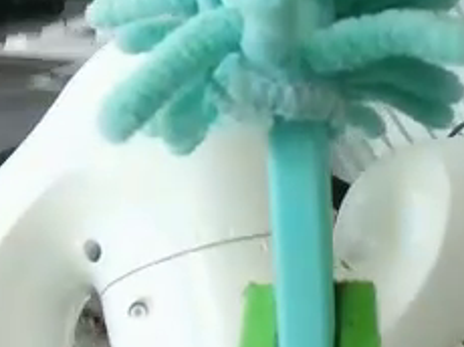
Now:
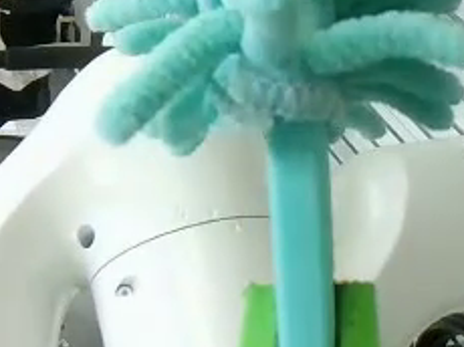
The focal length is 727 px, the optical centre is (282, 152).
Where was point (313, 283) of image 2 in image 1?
moved
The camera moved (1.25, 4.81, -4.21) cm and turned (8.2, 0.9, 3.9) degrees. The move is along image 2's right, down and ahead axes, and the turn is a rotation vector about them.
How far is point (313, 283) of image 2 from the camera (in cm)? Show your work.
Same point in image 1: it moved, so can't triangulate
Depth: about 11.7 cm
